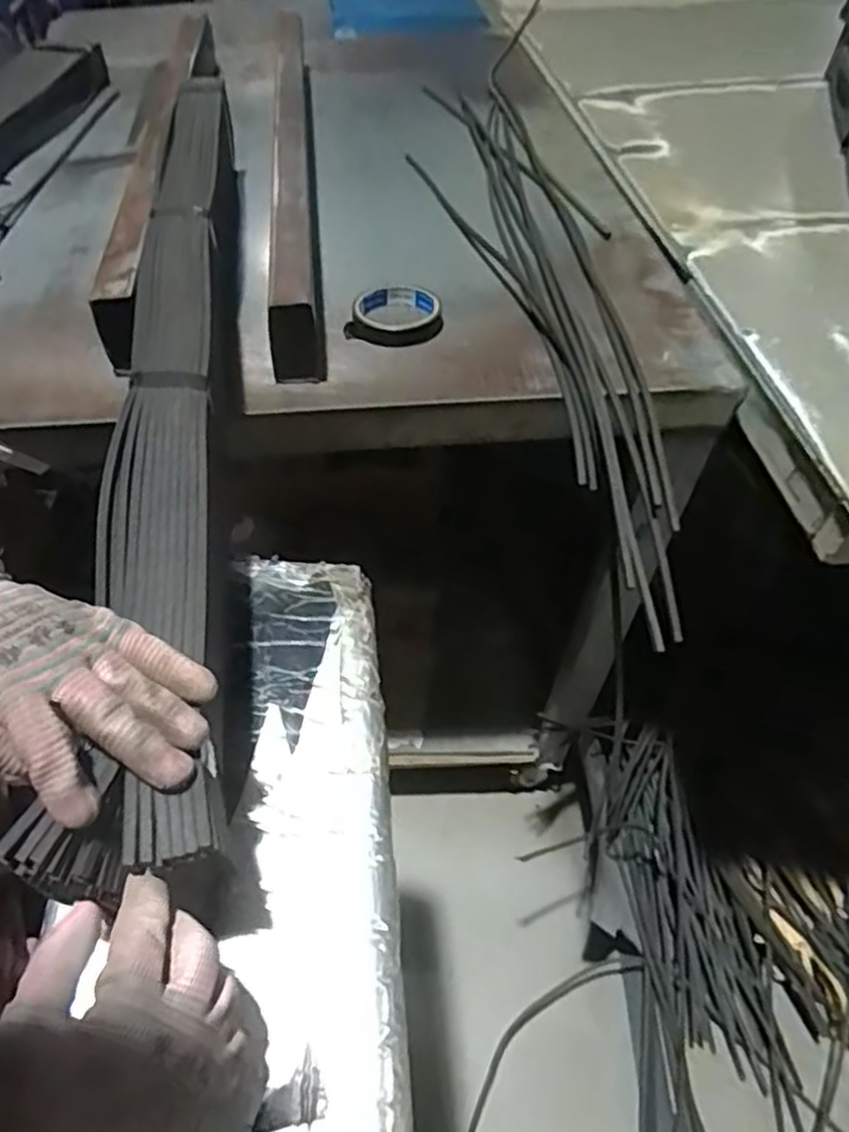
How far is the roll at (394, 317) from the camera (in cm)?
72.9
